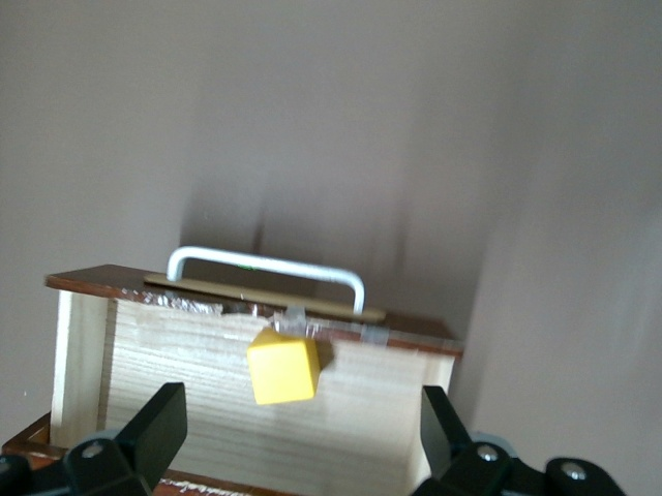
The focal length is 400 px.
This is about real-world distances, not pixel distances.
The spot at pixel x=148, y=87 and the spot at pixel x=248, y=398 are 14.6 in apart.
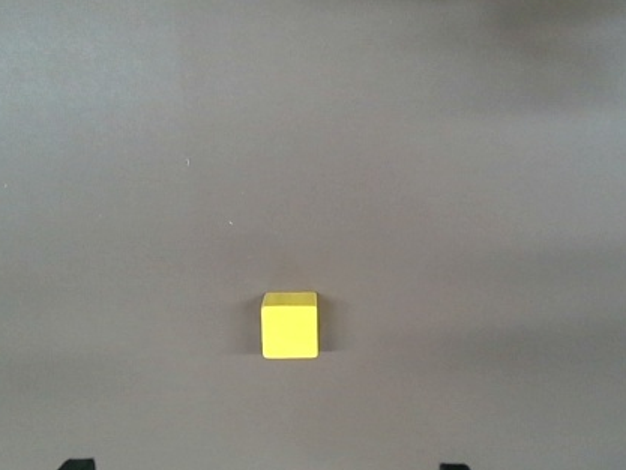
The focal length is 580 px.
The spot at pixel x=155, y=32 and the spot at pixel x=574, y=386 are 20.5 in apart.
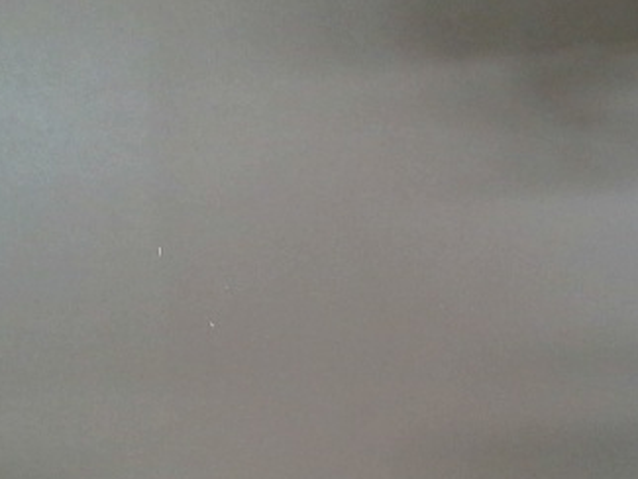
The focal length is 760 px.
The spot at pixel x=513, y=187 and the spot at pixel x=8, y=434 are 17.2 in apart.
